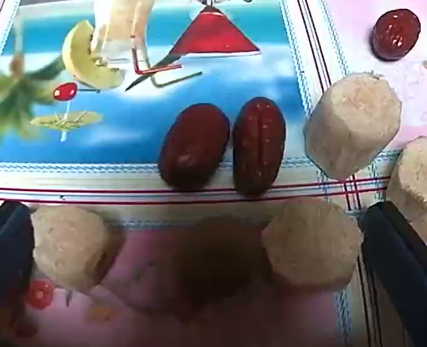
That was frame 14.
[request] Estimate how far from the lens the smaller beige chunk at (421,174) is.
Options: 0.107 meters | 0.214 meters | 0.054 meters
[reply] 0.107 meters
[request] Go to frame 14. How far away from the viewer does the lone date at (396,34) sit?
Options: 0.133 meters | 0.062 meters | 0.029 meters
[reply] 0.133 meters
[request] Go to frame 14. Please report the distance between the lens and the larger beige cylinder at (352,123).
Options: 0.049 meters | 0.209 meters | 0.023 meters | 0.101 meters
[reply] 0.101 meters
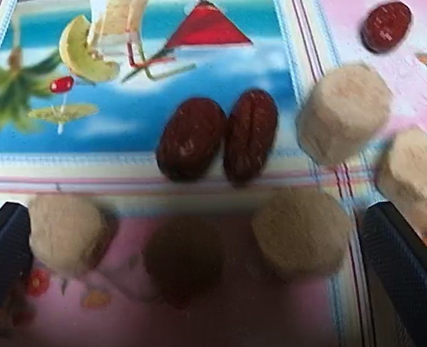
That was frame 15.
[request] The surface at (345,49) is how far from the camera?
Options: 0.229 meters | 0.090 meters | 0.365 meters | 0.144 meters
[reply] 0.144 meters
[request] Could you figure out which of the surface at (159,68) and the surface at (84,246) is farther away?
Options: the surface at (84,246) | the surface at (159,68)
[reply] the surface at (159,68)
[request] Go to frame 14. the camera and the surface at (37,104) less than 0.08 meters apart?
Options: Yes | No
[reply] No
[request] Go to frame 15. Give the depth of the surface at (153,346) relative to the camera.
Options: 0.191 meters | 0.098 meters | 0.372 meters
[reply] 0.098 meters
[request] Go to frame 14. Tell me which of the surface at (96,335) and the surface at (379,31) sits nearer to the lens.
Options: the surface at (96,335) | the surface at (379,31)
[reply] the surface at (96,335)
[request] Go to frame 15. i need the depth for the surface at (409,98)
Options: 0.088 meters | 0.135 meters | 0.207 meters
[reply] 0.135 meters
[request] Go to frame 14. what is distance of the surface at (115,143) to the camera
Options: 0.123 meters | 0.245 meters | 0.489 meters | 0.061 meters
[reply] 0.123 meters
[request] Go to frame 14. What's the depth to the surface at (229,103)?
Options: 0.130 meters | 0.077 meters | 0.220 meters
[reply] 0.130 meters
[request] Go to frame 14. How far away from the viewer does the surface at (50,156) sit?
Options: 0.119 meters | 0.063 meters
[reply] 0.119 meters
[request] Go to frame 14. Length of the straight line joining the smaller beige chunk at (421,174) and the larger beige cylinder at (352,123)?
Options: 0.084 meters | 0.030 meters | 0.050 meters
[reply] 0.030 meters
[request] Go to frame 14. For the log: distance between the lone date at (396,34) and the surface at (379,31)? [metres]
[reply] 0.007 meters
